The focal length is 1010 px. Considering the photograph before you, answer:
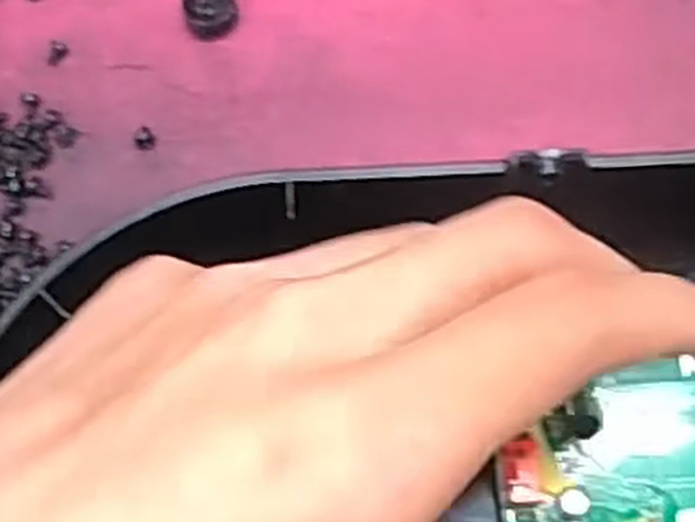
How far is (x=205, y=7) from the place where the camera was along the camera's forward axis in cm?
26.1

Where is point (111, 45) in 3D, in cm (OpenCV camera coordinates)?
(-6.4, -5.8, 26.6)

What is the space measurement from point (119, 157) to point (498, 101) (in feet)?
0.327

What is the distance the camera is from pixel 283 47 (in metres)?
0.267

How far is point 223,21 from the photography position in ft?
0.862

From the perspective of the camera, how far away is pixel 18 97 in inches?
10.17

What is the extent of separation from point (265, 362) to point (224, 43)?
0.141 metres

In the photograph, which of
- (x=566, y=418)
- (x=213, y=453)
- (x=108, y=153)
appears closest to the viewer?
(x=213, y=453)

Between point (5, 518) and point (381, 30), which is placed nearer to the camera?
point (5, 518)

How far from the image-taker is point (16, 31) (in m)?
0.268

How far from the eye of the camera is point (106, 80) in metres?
0.263

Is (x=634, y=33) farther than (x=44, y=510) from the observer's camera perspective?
Yes

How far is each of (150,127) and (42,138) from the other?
0.028 meters

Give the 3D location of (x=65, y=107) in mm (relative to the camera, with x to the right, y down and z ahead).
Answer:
(-74, -40, 259)

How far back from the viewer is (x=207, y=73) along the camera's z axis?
0.866 ft

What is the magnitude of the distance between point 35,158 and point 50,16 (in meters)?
0.044

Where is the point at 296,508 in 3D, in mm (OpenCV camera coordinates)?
(-7, 33, 139)

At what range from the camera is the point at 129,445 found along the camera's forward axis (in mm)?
147

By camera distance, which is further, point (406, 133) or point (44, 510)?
point (406, 133)

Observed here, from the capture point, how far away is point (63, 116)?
25.8 cm

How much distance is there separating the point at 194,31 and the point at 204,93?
1.8cm

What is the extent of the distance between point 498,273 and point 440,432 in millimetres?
32

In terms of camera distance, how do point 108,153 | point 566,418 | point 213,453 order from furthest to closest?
point 108,153
point 566,418
point 213,453
